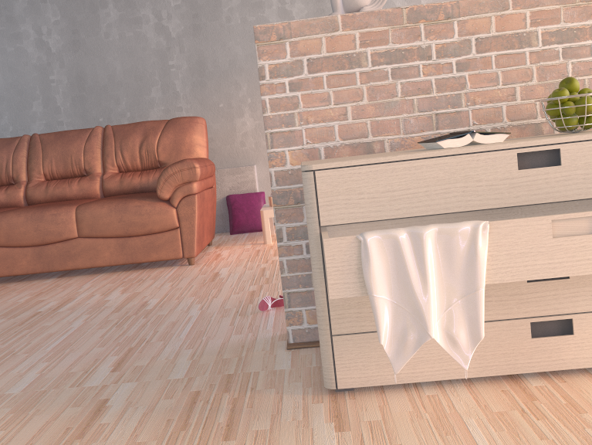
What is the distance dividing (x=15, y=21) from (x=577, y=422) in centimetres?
560

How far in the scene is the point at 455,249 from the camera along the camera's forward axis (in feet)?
5.08

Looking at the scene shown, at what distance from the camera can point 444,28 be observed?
2.15 m

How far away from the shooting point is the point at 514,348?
1.80 metres

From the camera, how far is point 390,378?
1.81 m

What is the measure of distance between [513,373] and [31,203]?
12.7ft

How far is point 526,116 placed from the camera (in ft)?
7.15

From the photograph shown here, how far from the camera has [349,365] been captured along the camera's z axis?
1809 millimetres

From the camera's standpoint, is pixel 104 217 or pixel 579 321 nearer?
pixel 579 321

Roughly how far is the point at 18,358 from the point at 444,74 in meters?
1.80

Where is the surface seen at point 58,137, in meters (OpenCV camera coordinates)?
(-1.73, -0.62, 4.90)

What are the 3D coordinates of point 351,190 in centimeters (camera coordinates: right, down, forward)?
(14, -8, 176)

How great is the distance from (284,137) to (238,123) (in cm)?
369

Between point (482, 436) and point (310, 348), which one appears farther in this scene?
point (310, 348)

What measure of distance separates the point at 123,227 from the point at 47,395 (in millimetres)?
2174

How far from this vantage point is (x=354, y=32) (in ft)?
7.07

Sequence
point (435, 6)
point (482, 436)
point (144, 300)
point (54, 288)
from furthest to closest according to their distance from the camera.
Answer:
point (54, 288)
point (144, 300)
point (435, 6)
point (482, 436)

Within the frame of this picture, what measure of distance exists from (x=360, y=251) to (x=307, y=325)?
2.51ft

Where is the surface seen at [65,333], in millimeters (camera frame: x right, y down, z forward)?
(-952, 459, 2797)

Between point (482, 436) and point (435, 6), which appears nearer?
point (482, 436)

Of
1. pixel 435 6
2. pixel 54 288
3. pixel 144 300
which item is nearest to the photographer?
pixel 435 6

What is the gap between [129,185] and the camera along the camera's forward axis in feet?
15.5

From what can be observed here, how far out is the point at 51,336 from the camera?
2.77 m
